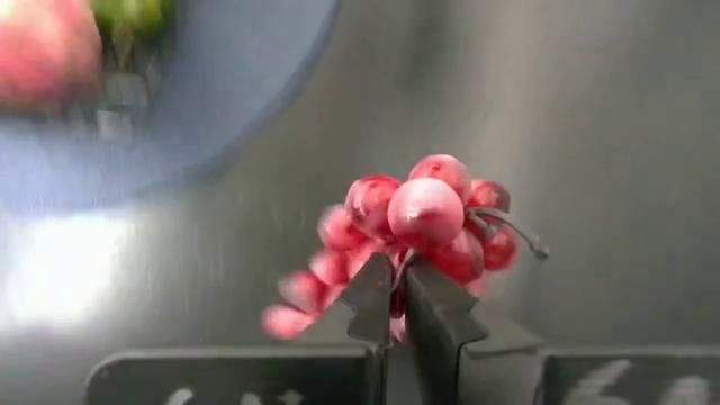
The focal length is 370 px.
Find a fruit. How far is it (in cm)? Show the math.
Location: (425, 215)
Edge pixels: (391, 224), (460, 201)
Apparent span = sqrt((460 - 391)^2 + (224 - 201)^2) = 73 px
Real span ≈ 1.9 cm
Depth = focal length * real span / apparent span = 370 * 1.9 / 73 = 9.6 cm
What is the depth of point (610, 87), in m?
0.189
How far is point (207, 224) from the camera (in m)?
0.216
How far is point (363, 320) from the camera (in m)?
0.065
